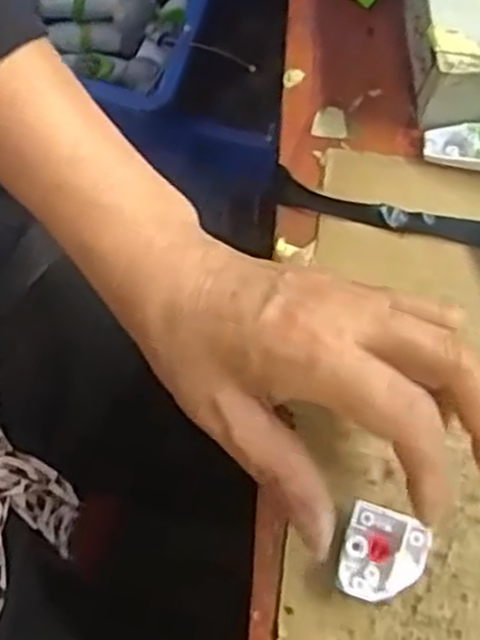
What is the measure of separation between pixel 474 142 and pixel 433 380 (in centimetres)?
14.3

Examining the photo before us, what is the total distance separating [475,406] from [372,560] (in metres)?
0.083

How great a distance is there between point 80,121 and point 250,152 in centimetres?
42.8

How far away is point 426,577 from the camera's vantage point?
0.324m

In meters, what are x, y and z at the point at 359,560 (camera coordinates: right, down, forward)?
(0.045, 0.088, 0.316)

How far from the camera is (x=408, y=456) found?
0.259 metres

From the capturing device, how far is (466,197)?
1.178ft

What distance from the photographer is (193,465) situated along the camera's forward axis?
26.36 inches

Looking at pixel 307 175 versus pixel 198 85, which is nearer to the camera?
pixel 307 175

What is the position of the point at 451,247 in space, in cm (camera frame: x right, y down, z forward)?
(9.5, -3.3, 35.5)

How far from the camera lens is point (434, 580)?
324mm

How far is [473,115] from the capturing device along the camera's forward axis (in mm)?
361

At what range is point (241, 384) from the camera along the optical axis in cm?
28.0

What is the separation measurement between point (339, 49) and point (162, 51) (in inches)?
12.55

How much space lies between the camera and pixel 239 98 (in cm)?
87.0

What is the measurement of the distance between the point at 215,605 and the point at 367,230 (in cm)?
38.3

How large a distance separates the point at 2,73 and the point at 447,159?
0.201 m

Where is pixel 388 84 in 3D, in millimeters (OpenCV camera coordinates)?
(75, -118, 385)

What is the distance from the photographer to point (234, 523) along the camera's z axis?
0.657 metres

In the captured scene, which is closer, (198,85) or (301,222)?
(301,222)
